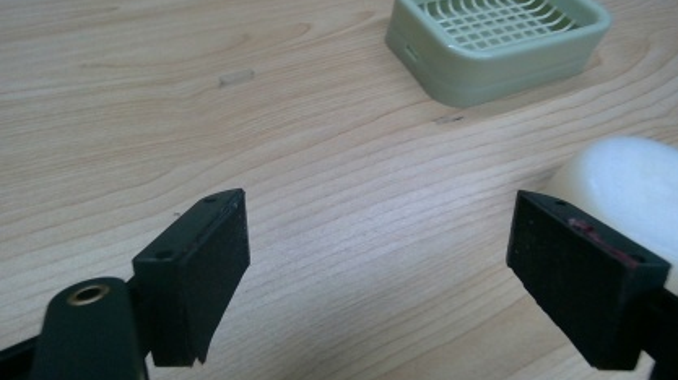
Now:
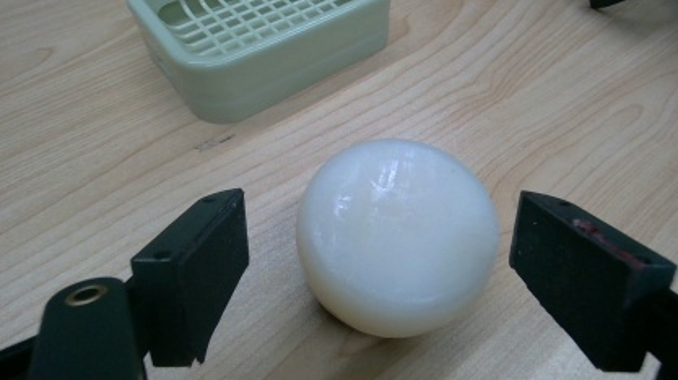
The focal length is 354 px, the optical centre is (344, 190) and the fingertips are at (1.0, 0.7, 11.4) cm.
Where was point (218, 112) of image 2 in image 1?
[455, 96]
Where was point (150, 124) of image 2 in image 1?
[394, 95]
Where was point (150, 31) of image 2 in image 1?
[419, 20]
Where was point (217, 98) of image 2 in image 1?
[461, 84]
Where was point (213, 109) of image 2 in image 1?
[453, 93]
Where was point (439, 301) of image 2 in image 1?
out of view
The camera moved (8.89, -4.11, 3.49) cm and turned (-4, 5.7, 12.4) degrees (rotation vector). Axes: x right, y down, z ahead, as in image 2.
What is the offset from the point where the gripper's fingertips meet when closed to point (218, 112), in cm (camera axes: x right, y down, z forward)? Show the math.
Same point in image 1: (455, 96)
Lens distortion: small
Corrected for the turn = (455, 96) rotated by (4, -5.7, -12.4) degrees = (395, 54)
Disparity in x = 395 − 218 = 177 px
Pixels from centre = 395 − 344 = 51 px
Depth = (focal length × move right − pixels from centre × move ahead) / disparity = (354 × 8.89 − 51 × 3.49) / 177 = (3147.06 − 177.99) / 177 = 2969.07 / 177 = 16.8 cm
Right of the camera = (x − centre x) × depth / focal length = (218 − 344) × 16.8 / 354 = -6.0 cm
Down from the camera = (y − centre y) × depth / focal length = (112 − 190) × 16.8 / 354 = -3.7 cm
Offset = (right, down, depth) − fingertips = (-6.0, -3.7, 16.8) − (1.0, 0.7, 11.4) = (-7.0, -4.4, 5.4) cm
Is that point where the fingertips would close? no
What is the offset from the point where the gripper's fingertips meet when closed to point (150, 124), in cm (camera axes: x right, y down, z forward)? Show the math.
Same point in image 1: (394, 95)
Lens distortion: small
Corrected for the turn = (394, 95) rotated by (4, -5.7, -12.4) degrees = (335, 64)
Disparity in x = 335 − 150 = 185 px
Pixels from centre = 335 − 344 = -9 px
Depth = (focal length × move right − pixels from centre × move ahead) / disparity = (354 × 8.89 − (-9) × 3.49) / 185 = (3147.06 − (-31.41)) / 185 = 3178.47 / 185 = 17.2 cm
Right of the camera = (x − centre x) × depth / focal length = (150 − 344) × 17.2 / 354 = -9.4 cm
Down from the camera = (y − centre y) × depth / focal length = (124 − 190) × 17.2 / 354 = -3.2 cm
Offset = (right, down, depth) − fingertips = (-9.4, -3.2, 17.2) − (1.0, 0.7, 11.4) = (-10.4, -3.9, 5.8) cm
Is that point where the fingertips would close? no
